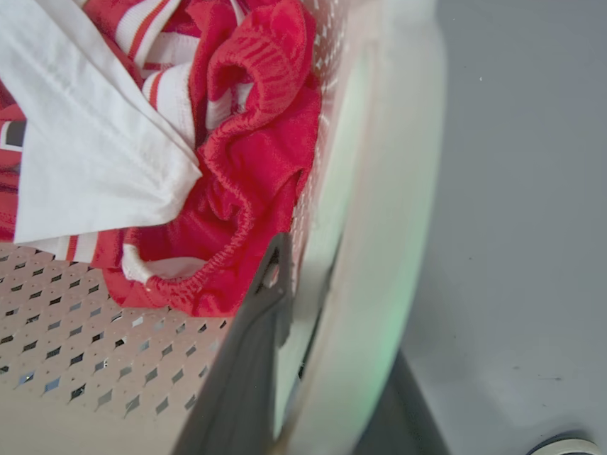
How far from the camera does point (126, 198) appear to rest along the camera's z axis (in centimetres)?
16.3

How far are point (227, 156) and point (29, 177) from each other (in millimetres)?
93

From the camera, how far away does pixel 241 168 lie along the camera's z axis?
0.161 m

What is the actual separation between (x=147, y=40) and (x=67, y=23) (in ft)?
0.114

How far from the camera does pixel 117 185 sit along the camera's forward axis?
6.36 inches

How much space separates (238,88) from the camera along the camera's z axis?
15.7 centimetres

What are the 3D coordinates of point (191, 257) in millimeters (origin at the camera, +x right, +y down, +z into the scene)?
(-59, 15, 185)

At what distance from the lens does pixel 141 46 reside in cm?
16.4

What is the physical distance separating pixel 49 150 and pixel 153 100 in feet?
0.172

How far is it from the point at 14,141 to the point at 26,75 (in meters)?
0.038

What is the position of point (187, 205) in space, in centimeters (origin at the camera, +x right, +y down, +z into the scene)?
(-5.7, -1.2, 17.2)

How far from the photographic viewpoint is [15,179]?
0.174m

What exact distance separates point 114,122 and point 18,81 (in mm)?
45

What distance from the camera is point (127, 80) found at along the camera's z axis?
0.158 metres

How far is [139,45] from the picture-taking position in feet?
0.537

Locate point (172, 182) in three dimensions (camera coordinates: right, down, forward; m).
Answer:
(-0.060, -0.021, 0.158)

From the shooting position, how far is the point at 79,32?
0.509 feet
